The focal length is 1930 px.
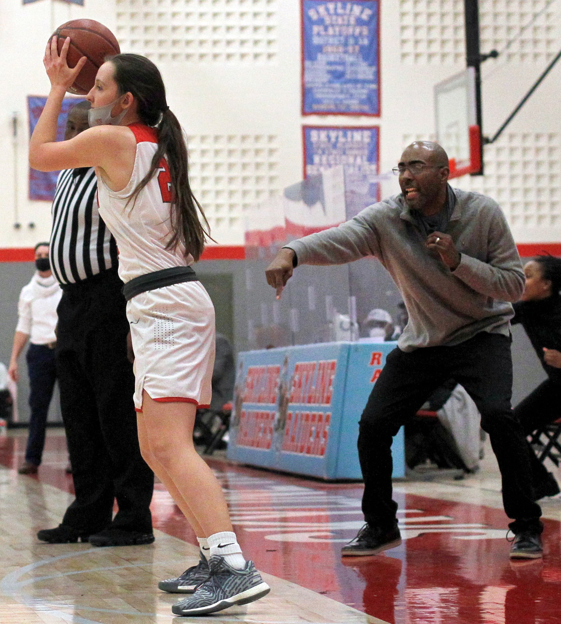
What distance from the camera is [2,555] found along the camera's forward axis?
817 centimetres

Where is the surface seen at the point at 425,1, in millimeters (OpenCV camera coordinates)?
(2358, -5032, 31266)

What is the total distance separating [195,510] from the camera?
601 centimetres

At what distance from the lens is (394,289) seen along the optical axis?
15.1 m

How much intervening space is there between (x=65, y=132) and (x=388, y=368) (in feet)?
6.19

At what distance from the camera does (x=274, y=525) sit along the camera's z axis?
10094 mm

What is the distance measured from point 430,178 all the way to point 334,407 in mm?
6396

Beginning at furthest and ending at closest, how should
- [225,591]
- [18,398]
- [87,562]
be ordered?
1. [18,398]
2. [87,562]
3. [225,591]

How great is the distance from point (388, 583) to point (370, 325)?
25.8ft

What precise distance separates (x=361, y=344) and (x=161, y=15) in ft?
54.9

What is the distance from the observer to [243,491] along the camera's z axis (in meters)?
13.4

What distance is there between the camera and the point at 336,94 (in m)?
30.9

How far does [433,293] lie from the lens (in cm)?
816

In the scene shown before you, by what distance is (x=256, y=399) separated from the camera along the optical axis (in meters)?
17.7

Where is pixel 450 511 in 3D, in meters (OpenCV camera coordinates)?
(0.98, 1.15, 11.06)

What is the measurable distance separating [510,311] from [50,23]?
22.2 m

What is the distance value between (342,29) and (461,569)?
23859 millimetres

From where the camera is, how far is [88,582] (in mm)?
7008

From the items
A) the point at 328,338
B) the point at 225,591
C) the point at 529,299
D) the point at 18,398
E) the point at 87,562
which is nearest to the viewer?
the point at 225,591

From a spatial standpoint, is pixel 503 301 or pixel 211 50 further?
pixel 211 50

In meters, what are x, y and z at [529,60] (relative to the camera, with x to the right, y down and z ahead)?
(4.07, -4.11, 31.52)

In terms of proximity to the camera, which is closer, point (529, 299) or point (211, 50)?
point (529, 299)

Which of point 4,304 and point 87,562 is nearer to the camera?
point 87,562
